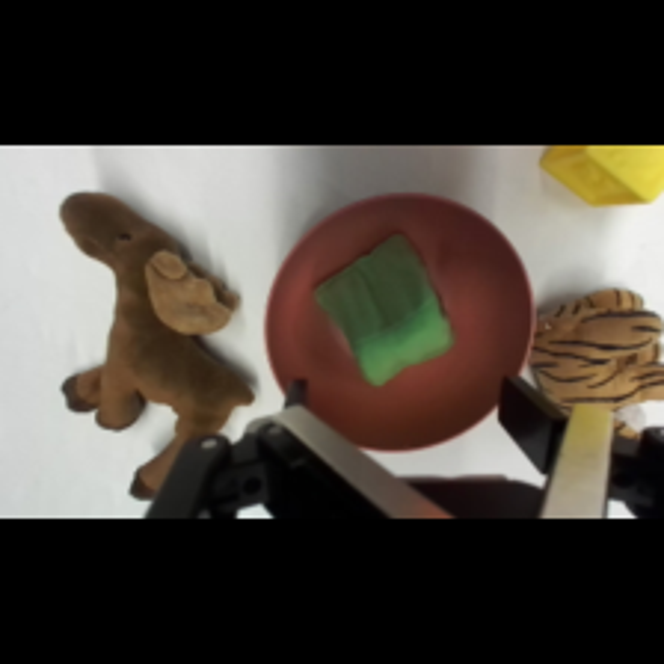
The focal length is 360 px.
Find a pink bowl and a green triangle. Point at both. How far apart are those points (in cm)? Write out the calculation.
Pink bowl: pixel (490, 283), depth ≈ 25.0 cm
Green triangle: pixel (383, 306), depth ≈ 24.1 cm
Offset across the image ≈ 7.7 cm
Depth offset = 25.0 - 24.1 = 0.9 cm
Distance = sqrt(offset across the image^2 + depth offset^2) = sqrt(7.7^2 + 0.9^2) = 7.8 cm
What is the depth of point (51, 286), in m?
0.29
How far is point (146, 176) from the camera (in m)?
0.26
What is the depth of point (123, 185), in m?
0.27
